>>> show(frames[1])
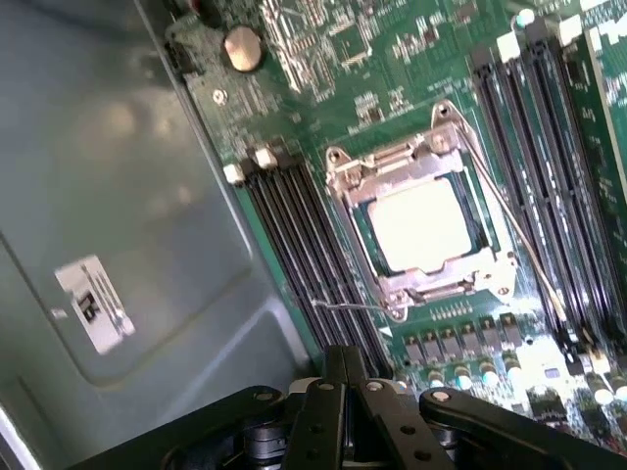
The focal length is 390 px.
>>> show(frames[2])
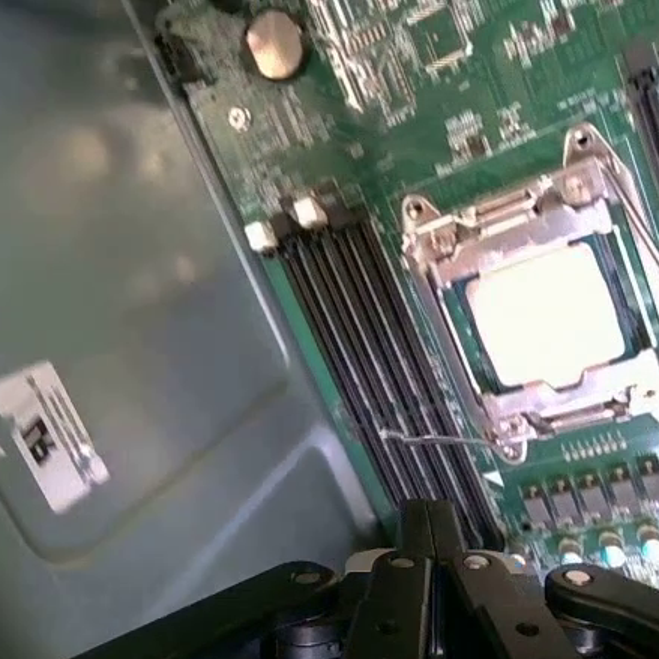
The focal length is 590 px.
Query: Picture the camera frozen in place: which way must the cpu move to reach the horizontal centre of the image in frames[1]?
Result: Left.
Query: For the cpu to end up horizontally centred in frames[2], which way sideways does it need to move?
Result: Left.
